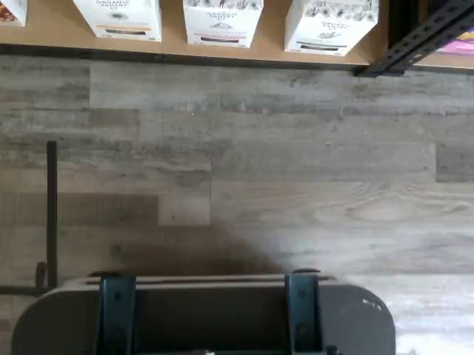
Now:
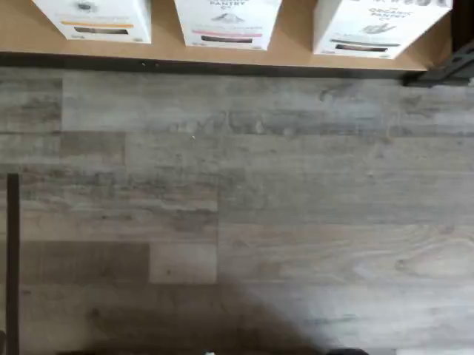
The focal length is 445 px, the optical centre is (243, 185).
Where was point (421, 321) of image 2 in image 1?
[363, 254]
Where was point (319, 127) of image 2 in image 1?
[289, 107]
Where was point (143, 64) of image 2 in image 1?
[154, 57]
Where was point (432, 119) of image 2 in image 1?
[375, 102]
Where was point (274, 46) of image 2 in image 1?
[255, 45]
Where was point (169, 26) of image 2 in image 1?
[175, 28]
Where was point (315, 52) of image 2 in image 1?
[286, 50]
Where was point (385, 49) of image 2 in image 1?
[337, 49]
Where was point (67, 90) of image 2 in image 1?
[94, 76]
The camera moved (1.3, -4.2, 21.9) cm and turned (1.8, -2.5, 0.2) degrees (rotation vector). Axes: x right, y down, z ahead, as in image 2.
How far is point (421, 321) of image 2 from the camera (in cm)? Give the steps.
Same point in image 1: (363, 254)
Lens distortion: small
Without the rotation = (363, 254) rotated by (-1.8, 2.5, -0.2) degrees = (385, 269)
Disparity in y = 269 − 321 = -52 px
Pixels from centre = 269 − 185 = 84 px
Depth = (focal length × move down − pixels from centre × move ahead) ÷ disparity = (445 × (-4.2) − 84 × 21.9) ÷ (-52) = (-1869 − 1839.6) ÷ (-52) = -3708.6 ÷ (-52) = 71.3 cm
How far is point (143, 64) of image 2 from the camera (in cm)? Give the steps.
Same point in image 1: (154, 57)
Lens distortion: small
Without the rotation = (154, 57) rotated by (-1.8, 2.5, -0.2) degrees = (174, 73)
Disparity in x = 174 − 143 = 31 px
Pixels from centre = 174 − 243 = -69 px
Depth = (focal length × move right − pixels from centre × move ahead) ÷ disparity = (445 × 1.3 − (-69) × 21.9) ÷ 31 = (578.5 − (-1511.1)) ÷ 31 = 2089.6 ÷ 31 = 67.4 cm
